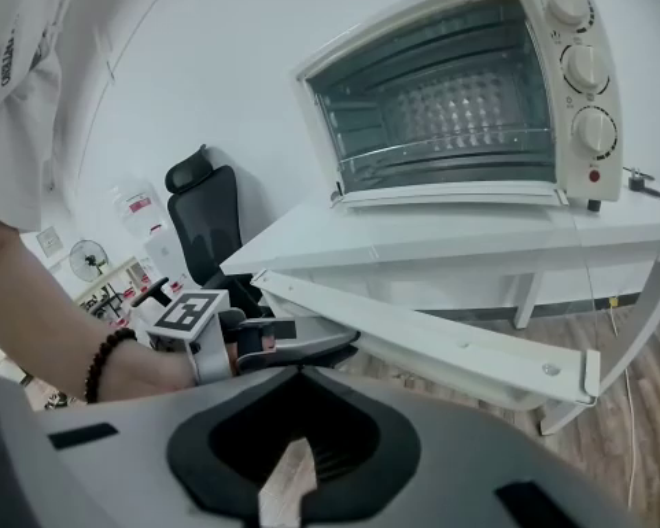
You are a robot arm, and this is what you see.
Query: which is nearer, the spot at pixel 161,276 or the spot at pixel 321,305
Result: the spot at pixel 321,305
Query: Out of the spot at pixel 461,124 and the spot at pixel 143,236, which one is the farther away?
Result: the spot at pixel 143,236
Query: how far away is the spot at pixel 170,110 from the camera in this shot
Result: 762 mm
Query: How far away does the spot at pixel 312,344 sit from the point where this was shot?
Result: 160 mm
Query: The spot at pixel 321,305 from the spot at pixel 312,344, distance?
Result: 41 mm
